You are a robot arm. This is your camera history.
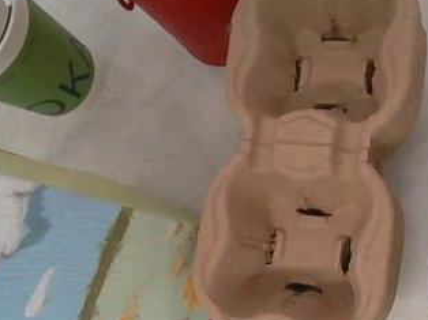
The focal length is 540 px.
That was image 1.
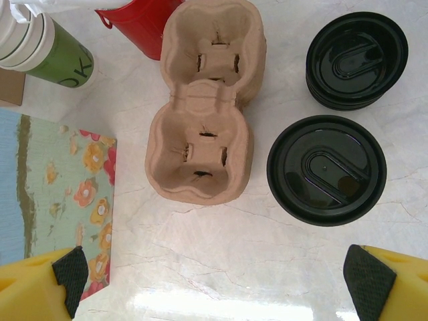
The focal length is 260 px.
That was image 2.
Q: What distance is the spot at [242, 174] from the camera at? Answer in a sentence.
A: The depth is 9.8 inches.
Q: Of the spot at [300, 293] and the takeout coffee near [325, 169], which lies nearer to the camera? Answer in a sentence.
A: It looks like the takeout coffee near [325, 169] is nearer.
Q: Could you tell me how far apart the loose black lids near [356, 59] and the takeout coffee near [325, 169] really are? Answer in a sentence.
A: It's about 5.8 inches.
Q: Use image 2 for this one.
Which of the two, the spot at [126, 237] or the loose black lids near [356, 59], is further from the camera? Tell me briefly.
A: Farther: the spot at [126, 237]
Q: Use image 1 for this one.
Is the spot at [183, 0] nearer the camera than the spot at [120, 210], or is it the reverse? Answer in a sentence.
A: The spot at [120, 210] is nearer the lens.
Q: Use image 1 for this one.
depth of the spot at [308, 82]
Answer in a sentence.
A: The camera is 13.1 inches from the spot at [308, 82].
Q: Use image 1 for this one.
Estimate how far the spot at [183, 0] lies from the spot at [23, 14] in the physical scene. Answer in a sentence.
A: It's about 4.4 inches.
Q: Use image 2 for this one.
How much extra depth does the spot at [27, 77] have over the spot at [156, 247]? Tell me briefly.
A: Roughly 3.5 inches farther from the camera.
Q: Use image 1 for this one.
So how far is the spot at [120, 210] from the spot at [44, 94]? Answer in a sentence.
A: That's roughly 8.1 inches.
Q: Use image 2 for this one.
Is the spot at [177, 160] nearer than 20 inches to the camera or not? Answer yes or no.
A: yes
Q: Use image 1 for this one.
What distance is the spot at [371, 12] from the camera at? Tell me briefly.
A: Roughly 12.1 inches.
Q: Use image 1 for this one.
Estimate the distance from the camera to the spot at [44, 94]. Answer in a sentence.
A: I'd estimate 16.4 inches.
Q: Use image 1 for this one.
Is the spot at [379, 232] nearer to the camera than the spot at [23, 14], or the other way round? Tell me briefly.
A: Closer: the spot at [379, 232]
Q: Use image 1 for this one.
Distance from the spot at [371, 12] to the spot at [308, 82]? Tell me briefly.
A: Approximately 2.2 inches.
